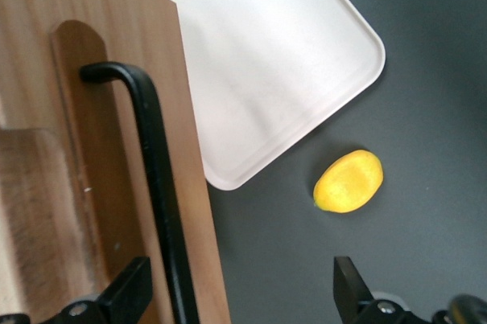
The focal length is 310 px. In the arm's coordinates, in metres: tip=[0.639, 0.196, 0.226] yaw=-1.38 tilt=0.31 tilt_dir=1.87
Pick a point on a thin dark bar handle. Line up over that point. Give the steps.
Thin dark bar handle: at (100, 72)
Going straight down, the gripper lands at: (311, 167)
Error right in the picture ≈ -0.054 m
Error up in the picture ≈ 0.093 m
Picture right, in the arm's axes = (cos(yaw), sin(yaw)) = (cos(-1.38), sin(-1.38)) = (0.190, -0.982)
Picture up, in the arm's axes = (-sin(yaw), cos(yaw)) = (0.982, 0.190)
Move = error right × picture right + error up × picture up = -0.054 × (0.190, -0.982) + 0.093 × (0.982, 0.190) = (0.081, 0.071) m
New position = tip + move = (0.639, 0.196) + (0.081, 0.071) = (0.720, 0.267) m
Distance to move = √(0.081² + 0.071²) = 0.108 m
Lined up before moving (within 0.02 m)? 0.108 ≥ 0.02, so no
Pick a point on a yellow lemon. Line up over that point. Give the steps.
Yellow lemon: at (354, 177)
Going straight down, the gripper lands at: (311, 167)
Error right in the picture ≈ 0.052 m
Error up in the picture ≈ -0.001 m
Picture right, in the arm's axes = (cos(yaw), sin(yaw)) = (cos(-1.38), sin(-1.38)) = (0.190, -0.982)
Picture up, in the arm's axes = (-sin(yaw), cos(yaw)) = (0.982, 0.190)
Move = error right × picture right + error up × picture up = 0.052 × (0.190, -0.982) + (-0.001) × (0.982, 0.190) = (0.009, -0.051) m
New position = tip + move = (0.639, 0.196) + (0.009, -0.051) = (0.648, 0.145) m
Distance to move = √(0.009² + (-0.051)²) = 0.052 m
Lined up before moving (within 0.02 m)? 0.052 ≥ 0.02, so no
